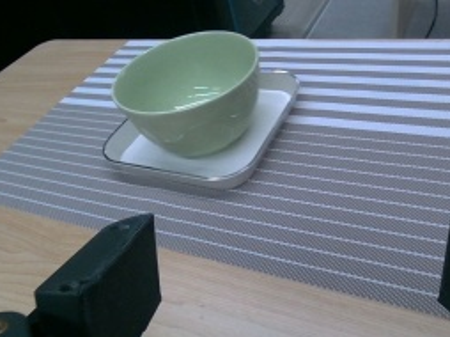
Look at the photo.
How far away does the pale green bowl located at <186, 84> sit from the point where this was shot?
36.1cm.
Before I do anything, I need to know how wide the pale green bowl located at <186, 84> is.
11.8cm.
which of the striped grey placemat located at <333, 222> and the tray located at <142, 162> does the camera see from farther away
The tray.
How long would a straight line from the tray located at <142, 162> to the pale green bowl located at <186, 84> be?
8.5cm.
